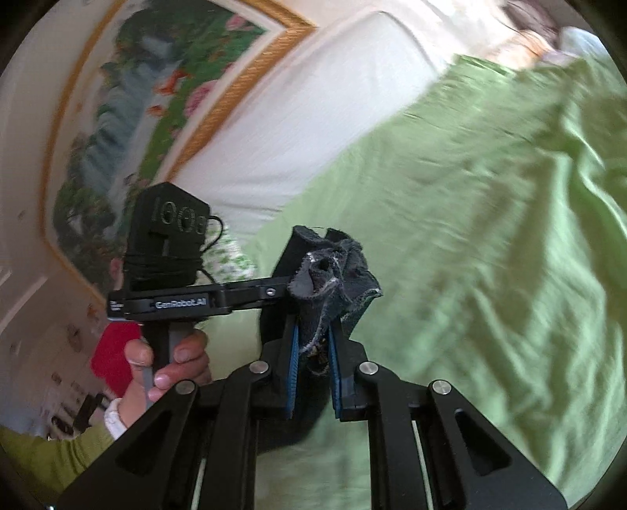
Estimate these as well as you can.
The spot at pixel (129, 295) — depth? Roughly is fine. Roughly 11 centimetres.
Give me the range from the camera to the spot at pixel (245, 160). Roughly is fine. Roughly 61 centimetres.
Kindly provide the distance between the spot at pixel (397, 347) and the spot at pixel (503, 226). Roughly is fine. Roughly 12 centimetres.
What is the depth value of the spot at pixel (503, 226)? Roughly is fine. Roughly 13 centimetres.
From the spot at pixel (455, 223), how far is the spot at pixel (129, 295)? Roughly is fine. Roughly 25 centimetres.
